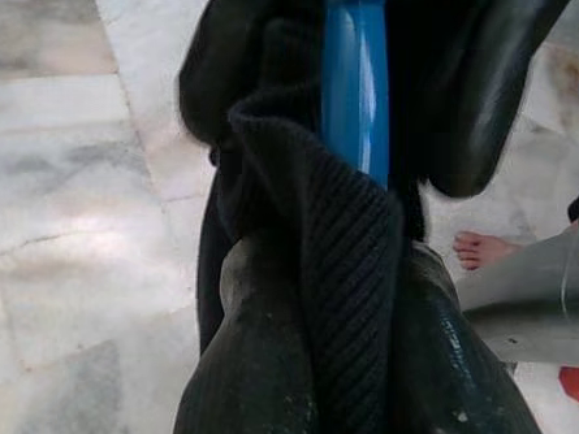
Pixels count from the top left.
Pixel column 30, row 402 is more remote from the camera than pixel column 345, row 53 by 66.7 cm.
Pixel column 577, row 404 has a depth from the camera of 87.5 cm.
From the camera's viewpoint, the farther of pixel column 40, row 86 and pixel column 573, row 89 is pixel column 573, row 89.
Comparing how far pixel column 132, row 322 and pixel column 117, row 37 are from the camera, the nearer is pixel column 132, row 322.
